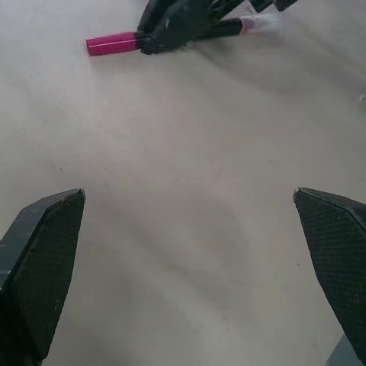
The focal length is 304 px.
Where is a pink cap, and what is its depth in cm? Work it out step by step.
Pixel: (112, 44)
Opposite edges: (86, 48), (137, 40)
Size in pixels = √((137 − 86)² + (48 − 40)²) = 52 px
Actual size ≈ 3.2 cm
Depth = focal length × actual size / size in pixels = 304 × 3.2 / 52 = 18.7 cm
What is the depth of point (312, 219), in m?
0.085
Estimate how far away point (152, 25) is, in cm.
19.2
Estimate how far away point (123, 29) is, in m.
0.192
